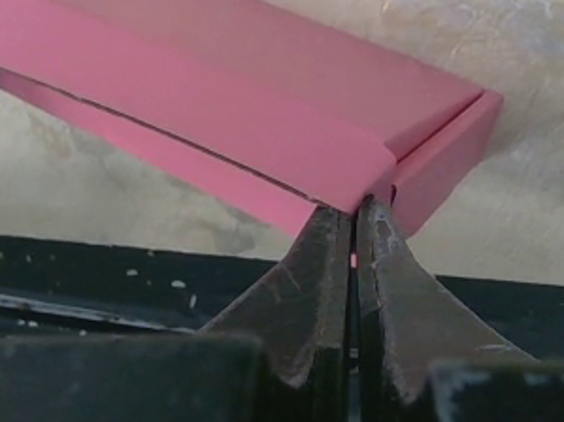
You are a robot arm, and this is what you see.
What distance is the spot at pixel (517, 164) from the camera at? Give it in centimetres. Just the number. 22.0
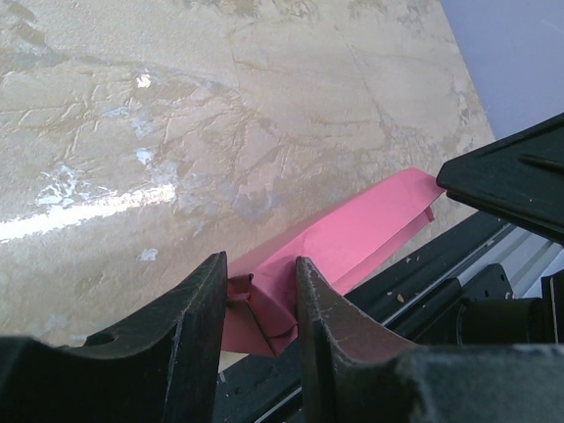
What distance is the spot at pixel (425, 277) from the camera at? Give it in centimetres. Just the number. 34.9
